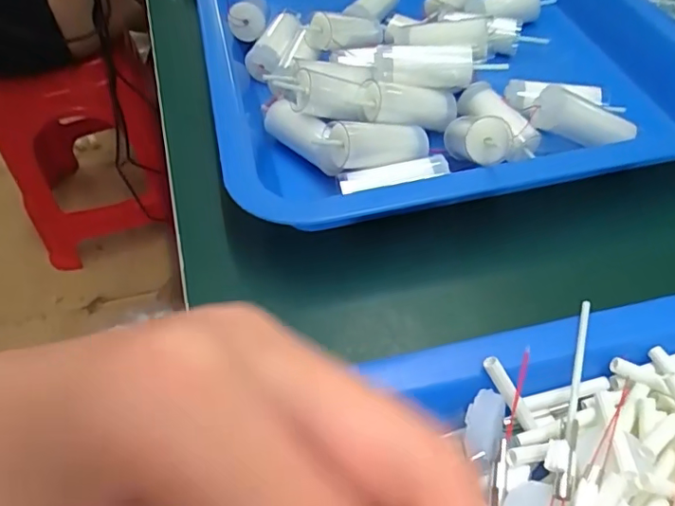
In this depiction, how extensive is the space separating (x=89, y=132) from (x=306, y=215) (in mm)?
1414

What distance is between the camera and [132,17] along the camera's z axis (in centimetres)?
91.6

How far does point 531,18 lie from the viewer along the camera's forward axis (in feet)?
1.219

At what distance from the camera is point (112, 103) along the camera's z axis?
1.015 meters

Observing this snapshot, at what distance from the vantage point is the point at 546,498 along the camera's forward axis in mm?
150

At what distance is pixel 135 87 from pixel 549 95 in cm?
87.4

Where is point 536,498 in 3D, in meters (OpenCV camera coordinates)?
(0.056, 0.070, 0.150)

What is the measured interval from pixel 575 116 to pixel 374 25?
0.482 feet

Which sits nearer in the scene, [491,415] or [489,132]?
[491,415]

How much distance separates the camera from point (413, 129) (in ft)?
0.884

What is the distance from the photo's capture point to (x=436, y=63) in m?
0.278

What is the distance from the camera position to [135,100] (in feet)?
3.285

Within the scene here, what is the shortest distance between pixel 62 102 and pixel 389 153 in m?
0.937

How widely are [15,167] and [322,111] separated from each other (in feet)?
3.437

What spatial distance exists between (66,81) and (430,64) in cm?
88.2

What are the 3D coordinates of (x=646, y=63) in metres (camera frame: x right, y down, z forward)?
(0.193, -0.118, 0.336)

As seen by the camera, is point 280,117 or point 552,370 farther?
point 280,117

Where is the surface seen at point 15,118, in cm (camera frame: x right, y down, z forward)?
(-57.0, -23.7, 102.4)

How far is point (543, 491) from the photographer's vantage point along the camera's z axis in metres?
0.151

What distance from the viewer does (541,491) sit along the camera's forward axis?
151 mm

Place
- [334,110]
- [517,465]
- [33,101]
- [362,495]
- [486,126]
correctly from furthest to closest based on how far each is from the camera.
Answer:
[33,101] → [334,110] → [486,126] → [517,465] → [362,495]

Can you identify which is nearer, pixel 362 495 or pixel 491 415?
pixel 362 495

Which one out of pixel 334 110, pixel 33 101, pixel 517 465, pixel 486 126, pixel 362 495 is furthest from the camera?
pixel 33 101
